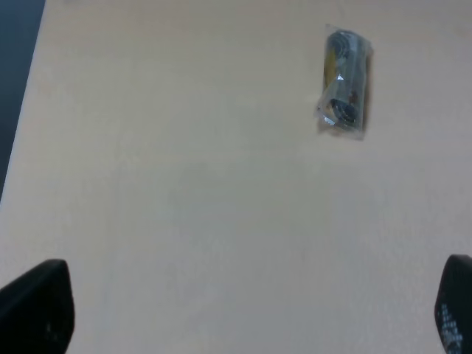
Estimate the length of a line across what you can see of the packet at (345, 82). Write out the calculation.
Actual span: about 10.4 cm
Opposite edges: (338, 133), (353, 32)
Apparent span = sqrt((353 - 338)^2 + (133 - 32)^2) = 102 px
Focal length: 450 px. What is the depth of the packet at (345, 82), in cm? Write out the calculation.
Distance from the camera = focal length * actual span / apparent span = 450 * 10.4 / 102 = 45.9 cm
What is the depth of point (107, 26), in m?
0.50
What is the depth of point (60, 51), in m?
0.48
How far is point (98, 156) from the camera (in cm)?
42.5
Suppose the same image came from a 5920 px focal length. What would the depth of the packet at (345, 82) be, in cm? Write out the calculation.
Distance from the camera = focal length * actual span / apparent span = 5920 * 10.4 / 102 = 603.6 cm
